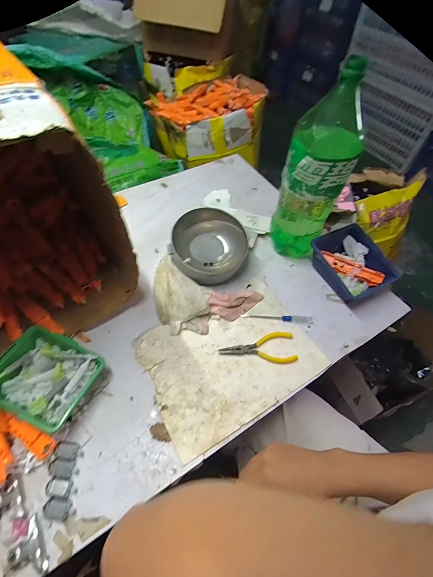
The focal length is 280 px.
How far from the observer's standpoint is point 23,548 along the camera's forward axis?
30.6 centimetres

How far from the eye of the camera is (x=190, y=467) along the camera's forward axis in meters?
0.367

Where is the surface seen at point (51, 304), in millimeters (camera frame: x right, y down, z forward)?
(-284, 27, 473)

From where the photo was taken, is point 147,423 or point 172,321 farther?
point 172,321

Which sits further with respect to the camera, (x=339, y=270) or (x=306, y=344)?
(x=339, y=270)

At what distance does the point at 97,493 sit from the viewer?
345 millimetres

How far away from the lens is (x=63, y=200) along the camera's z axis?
545 mm

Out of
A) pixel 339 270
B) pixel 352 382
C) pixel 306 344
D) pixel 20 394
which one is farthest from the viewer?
pixel 352 382

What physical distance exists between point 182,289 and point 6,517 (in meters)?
0.371

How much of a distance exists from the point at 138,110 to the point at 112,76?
122 millimetres

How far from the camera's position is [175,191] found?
670 millimetres

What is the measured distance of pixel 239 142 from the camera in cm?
85.4

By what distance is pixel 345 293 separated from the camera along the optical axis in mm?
496

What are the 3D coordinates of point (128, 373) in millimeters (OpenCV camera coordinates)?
(-138, 133, 432)

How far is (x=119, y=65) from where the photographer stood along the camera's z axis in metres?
0.871

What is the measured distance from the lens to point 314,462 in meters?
0.325

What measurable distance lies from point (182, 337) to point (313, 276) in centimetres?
29.3

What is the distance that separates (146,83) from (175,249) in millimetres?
807

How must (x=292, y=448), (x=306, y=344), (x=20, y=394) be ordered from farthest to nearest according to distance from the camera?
(x=306, y=344) → (x=20, y=394) → (x=292, y=448)

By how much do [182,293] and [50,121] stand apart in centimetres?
30.6

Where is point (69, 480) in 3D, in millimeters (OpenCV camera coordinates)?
(-186, 243, 349)

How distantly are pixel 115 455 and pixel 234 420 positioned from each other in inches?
6.64

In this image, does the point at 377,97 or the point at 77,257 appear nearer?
the point at 77,257
